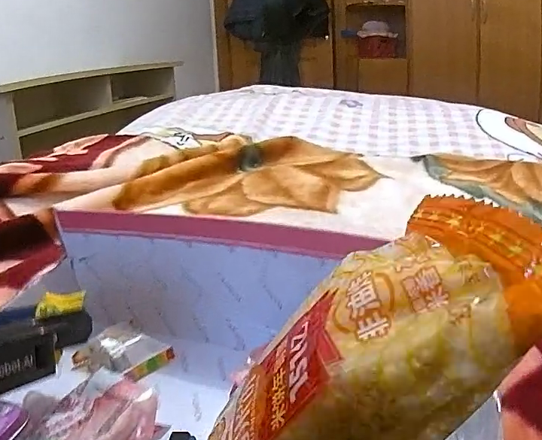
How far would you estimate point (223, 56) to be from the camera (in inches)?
136.66

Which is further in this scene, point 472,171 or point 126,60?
point 126,60

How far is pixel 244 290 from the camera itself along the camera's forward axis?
273mm

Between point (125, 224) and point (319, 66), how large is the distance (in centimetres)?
320.1

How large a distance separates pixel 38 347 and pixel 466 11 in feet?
9.359

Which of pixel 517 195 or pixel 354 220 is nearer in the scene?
pixel 354 220

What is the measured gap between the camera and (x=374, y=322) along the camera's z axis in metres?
0.064

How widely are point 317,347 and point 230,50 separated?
3.650 meters

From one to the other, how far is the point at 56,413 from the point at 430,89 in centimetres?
277.0

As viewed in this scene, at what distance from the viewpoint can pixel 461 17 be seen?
238.9 cm

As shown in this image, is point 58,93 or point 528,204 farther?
point 58,93

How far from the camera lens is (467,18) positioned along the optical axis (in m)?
2.382

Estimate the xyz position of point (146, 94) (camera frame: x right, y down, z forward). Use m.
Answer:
(-0.573, -0.616, 2.101)

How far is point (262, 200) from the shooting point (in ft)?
1.823

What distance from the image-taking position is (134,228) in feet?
0.922

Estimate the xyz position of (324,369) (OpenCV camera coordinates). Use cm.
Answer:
(0.8, 2.1, 6.3)

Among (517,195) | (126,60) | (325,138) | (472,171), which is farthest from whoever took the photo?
(126,60)

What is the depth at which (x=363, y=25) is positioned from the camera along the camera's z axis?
292.5 cm

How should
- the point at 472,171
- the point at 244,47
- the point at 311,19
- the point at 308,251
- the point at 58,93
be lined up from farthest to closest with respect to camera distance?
the point at 244,47 > the point at 311,19 > the point at 58,93 > the point at 472,171 > the point at 308,251

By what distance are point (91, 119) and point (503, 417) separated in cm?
178.9

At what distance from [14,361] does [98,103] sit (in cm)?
178.8

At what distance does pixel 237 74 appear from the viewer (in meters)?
3.500

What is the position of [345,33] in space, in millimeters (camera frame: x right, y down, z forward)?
(516, -1321, 3029)
